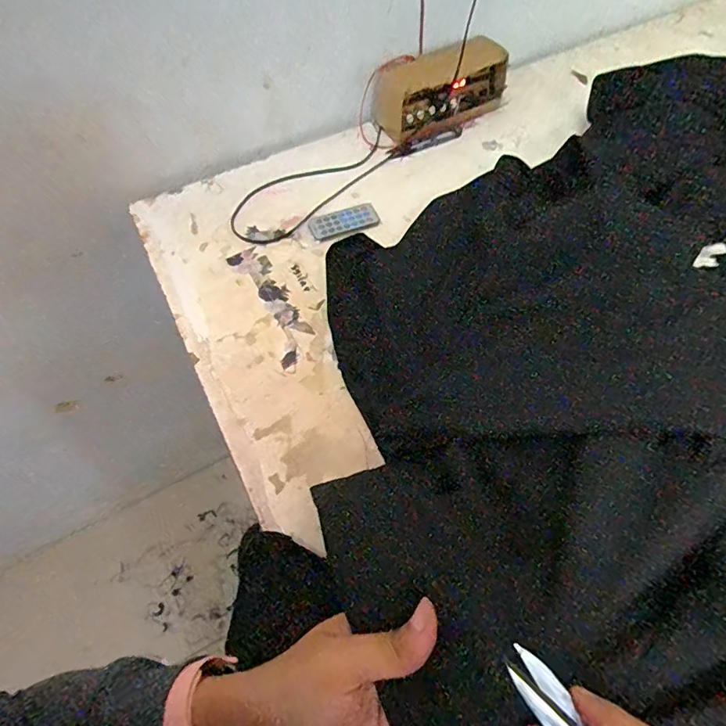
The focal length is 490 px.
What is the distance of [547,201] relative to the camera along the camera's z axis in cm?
51.1

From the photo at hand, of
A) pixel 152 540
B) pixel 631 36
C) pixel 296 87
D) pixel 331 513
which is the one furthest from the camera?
pixel 152 540

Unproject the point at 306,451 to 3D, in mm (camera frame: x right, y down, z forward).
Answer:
(-53, 82, 452)

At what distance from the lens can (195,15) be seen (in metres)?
0.502

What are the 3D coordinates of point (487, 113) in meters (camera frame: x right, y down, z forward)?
(0.180, -0.359, 0.702)

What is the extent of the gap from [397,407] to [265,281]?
240 millimetres

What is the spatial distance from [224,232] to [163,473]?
30.12 inches

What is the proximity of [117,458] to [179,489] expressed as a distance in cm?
17.4

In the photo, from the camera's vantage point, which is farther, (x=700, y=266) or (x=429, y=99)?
(x=429, y=99)

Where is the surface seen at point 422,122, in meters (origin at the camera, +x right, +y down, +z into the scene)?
(0.083, -0.337, 0.683)

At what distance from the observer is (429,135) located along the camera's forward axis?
68.8 centimetres

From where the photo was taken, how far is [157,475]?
1160 millimetres

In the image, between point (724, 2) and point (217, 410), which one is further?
point (724, 2)

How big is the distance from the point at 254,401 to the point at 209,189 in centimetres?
34.4

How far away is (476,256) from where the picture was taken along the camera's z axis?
481 millimetres

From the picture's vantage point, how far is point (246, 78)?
61.9 centimetres

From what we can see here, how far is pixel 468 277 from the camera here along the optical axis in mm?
469

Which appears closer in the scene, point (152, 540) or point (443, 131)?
point (443, 131)

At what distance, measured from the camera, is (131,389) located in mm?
985

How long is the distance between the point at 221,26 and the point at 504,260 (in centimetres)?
40.7

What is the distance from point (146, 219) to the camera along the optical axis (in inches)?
24.65

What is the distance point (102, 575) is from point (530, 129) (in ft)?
4.088

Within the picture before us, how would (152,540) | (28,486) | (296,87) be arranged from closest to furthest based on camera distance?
(296,87)
(28,486)
(152,540)
